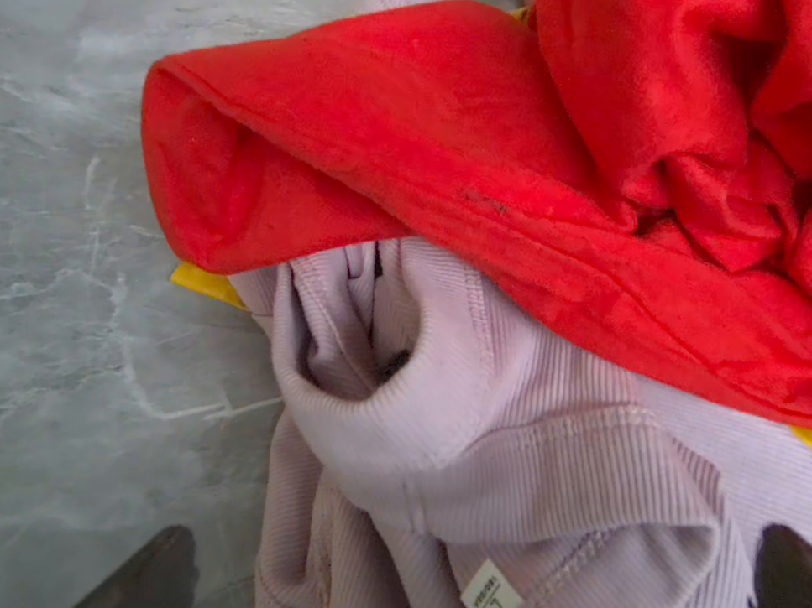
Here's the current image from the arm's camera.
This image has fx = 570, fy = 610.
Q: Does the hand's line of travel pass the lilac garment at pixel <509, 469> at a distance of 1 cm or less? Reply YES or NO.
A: NO.
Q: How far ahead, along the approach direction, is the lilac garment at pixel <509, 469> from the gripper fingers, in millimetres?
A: 41
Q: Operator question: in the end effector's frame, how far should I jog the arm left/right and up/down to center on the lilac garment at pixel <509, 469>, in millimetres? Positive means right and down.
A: 10, 23
